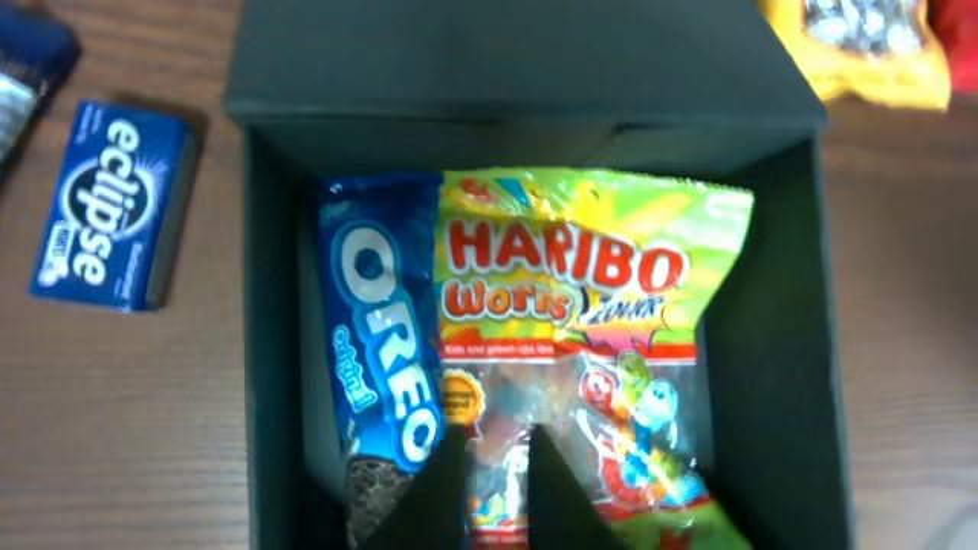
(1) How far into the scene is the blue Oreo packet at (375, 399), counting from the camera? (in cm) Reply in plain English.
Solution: The blue Oreo packet at (375, 399) appears at a camera distance of 17.4 cm.
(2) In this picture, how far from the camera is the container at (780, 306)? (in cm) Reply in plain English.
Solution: Looking through the camera, the container at (780, 306) is about 19.6 cm away.
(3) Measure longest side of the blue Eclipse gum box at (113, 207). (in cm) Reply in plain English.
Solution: End to end, the blue Eclipse gum box at (113, 207) spans about 7.7 cm.
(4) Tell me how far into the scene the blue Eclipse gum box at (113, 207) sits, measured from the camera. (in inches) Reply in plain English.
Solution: The distance between the lens and the blue Eclipse gum box at (113, 207) is 7.2 in.
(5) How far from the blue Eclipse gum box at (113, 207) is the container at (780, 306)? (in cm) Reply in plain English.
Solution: The 3D distance between the container at (780, 306) and the blue Eclipse gum box at (113, 207) comes to 25.9 cm.
